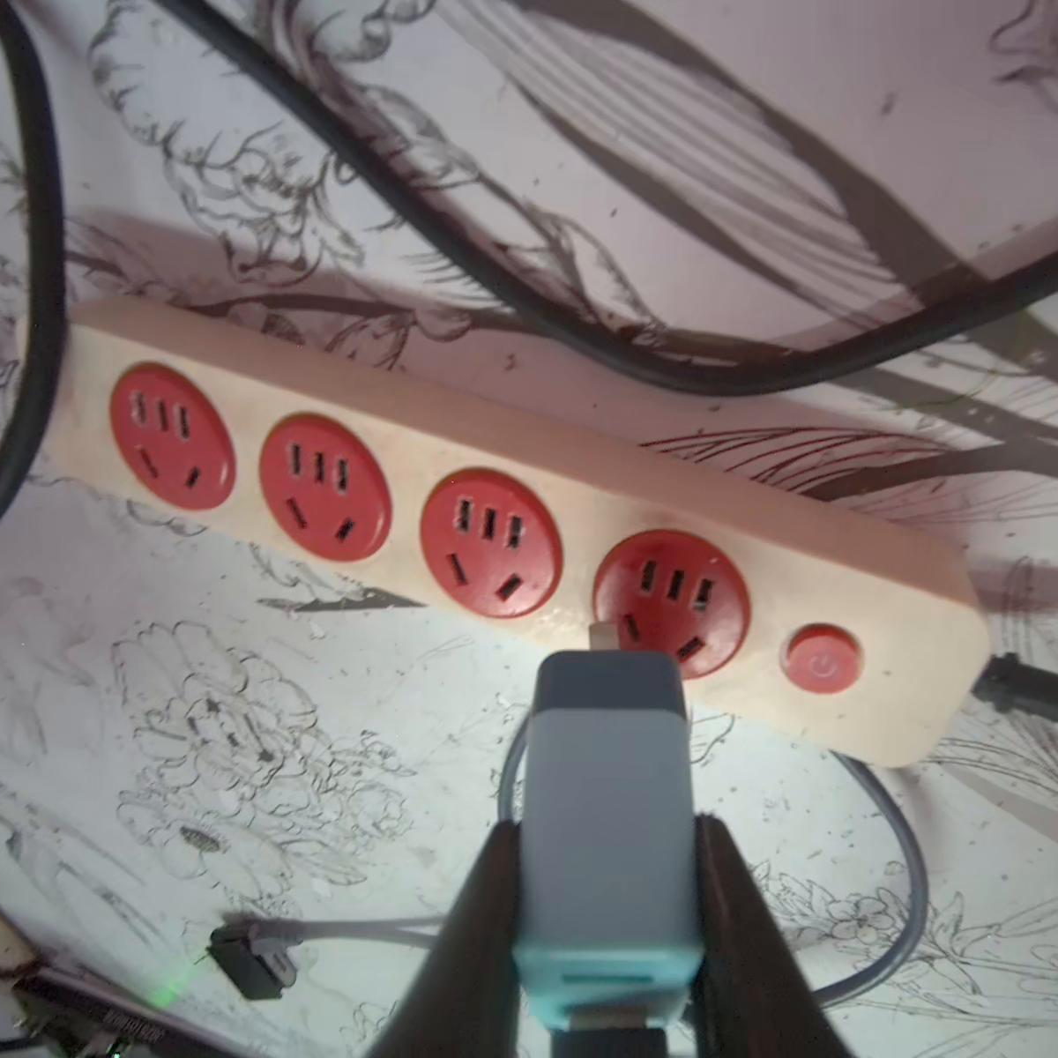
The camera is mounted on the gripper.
Input: Estimate the true distance between the cream power strip at (902,568) and the teal charger adapter at (607,799). Use centimeters. Number only.
Output: 7.9
